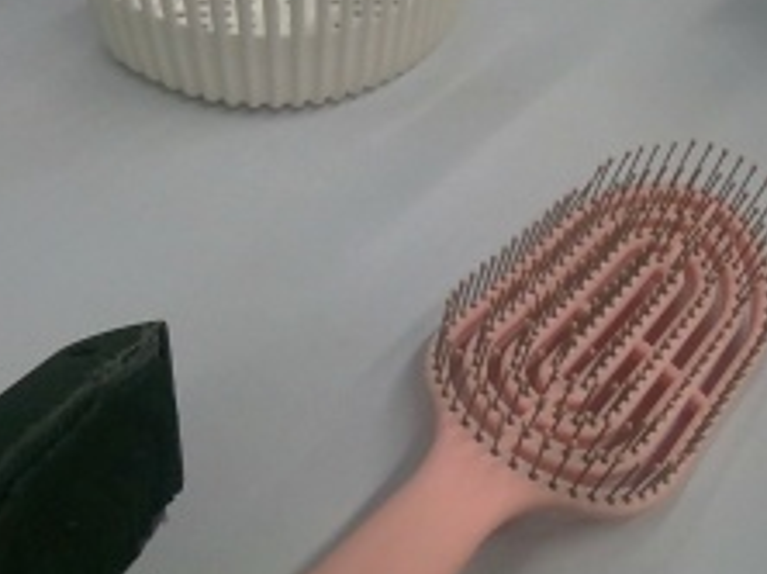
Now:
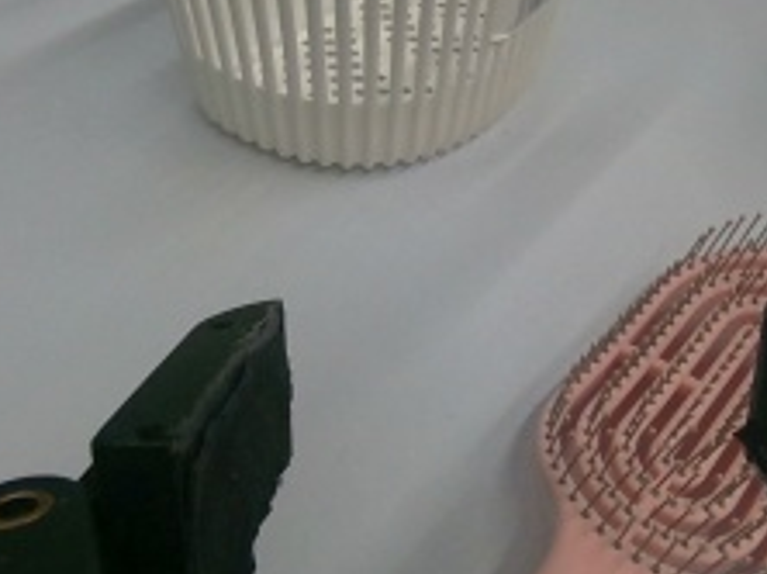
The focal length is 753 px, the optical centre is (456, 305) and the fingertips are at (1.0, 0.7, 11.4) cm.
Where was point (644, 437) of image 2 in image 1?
[533, 356]
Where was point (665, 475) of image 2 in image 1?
[552, 390]
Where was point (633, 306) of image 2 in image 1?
[531, 238]
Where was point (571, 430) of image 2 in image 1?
[460, 350]
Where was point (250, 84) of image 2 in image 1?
[151, 22]
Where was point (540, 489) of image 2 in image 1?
[425, 402]
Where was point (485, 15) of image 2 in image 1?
out of view
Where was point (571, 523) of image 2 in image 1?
[449, 432]
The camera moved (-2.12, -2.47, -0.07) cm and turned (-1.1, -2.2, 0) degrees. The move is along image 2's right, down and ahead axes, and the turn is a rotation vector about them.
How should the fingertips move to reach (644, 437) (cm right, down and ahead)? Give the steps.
In image 1: (533, 356)
Lens distortion: small
Corrected for the turn = (533, 356) rotated by (1.1, 2.2, 0) degrees = (562, 342)
Parallax in y = 342 - 437 = -95 px
Pixels from centre = 342 - 305 = 37 px
Depth = (focal length * move down - pixels from centre * move ahead) / parallax = (753 * (-2.47) - 37 * (-0.07)) / (-95) = (-1859.91 - (-2.59)) / (-95) = -1857.32 / (-95) = 19.6 cm
Right of the camera = (x - centre x) * depth / focal length = (644 - 456) * 19.6 / 753 = 4.9 cm
Down from the camera = (y - centre y) * depth / focal length = (437 - 305) * 19.6 / 753 = 3.4 cm
From the fingertips = (right, down, depth) - fingertips = (4.9, 3.4, 19.6) - (1.0, 0.7, 11.4) = (3.9, 2.7, 8.2) cm
Would closing now pinch that exact spot? no
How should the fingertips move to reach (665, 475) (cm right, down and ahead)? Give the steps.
In image 1: (552, 390)
Lens distortion: small
Corrected for the turn = (552, 390) rotated by (1.1, 2.2, 0) degrees = (581, 376)
Parallax in y = 376 - 475 = -99 px
Pixels from centre = 376 - 305 = 71 px
Depth = (focal length * move down - pixels from centre * move ahead) / parallax = (753 * (-2.47) - 71 * (-0.07)) / (-99) = (-1859.91 - (-4.97)) / (-99) = -1854.94 / (-99) = 18.7 cm
Right of the camera = (x - centre x) * depth / focal length = (665 - 456) * 18.7 / 753 = 5.2 cm
Down from the camera = (y - centre y) * depth / focal length = (475 - 305) * 18.7 / 753 = 4.2 cm
From the fingertips = (right, down, depth) - fingertips = (5.2, 4.2, 18.7) - (1.0, 0.7, 11.4) = (4.2, 3.5, 7.3) cm
Would closing now pinch that exact spot? no
